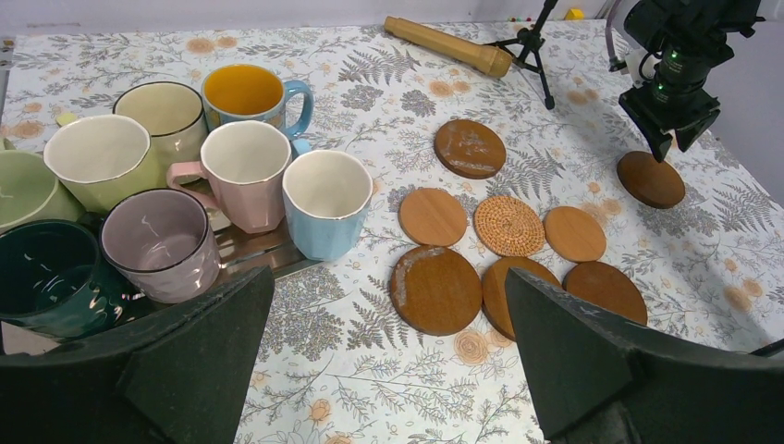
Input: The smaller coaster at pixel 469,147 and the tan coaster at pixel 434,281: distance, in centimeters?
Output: 23
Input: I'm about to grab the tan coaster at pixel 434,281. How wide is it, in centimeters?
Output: 11
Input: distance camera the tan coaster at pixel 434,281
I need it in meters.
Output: 0.46
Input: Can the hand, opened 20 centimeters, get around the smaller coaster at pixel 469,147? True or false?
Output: true
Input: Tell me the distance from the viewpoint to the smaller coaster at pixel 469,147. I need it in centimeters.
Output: 59
